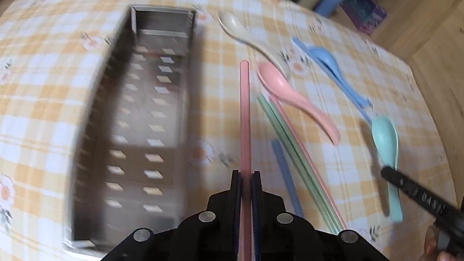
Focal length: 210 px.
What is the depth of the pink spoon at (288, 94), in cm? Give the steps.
True size: about 14.5 cm
Endpoints: (257, 65), (338, 141)
Size in the image = sqrt((338 - 257)^2 + (141 - 65)^2) = 111 px
Depth = focal length * true size / size in the image = 210 * 14.5 / 111 = 27.4 cm
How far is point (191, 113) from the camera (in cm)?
22.1
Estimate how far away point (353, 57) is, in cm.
41.3
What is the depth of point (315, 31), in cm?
40.8
